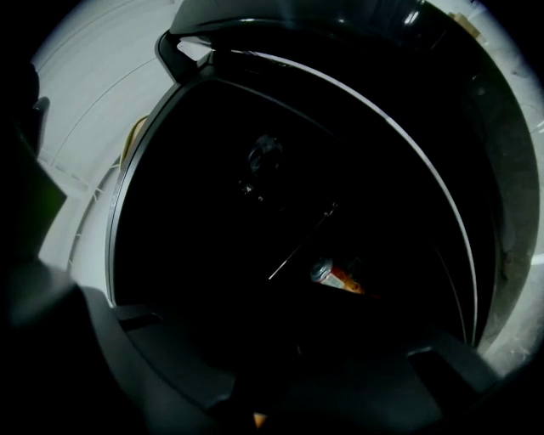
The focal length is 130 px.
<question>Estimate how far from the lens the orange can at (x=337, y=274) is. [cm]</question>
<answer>20.8 cm.</answer>
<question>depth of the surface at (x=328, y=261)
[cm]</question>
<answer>22.6 cm.</answer>
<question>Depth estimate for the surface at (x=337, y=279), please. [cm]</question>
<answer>20.5 cm.</answer>
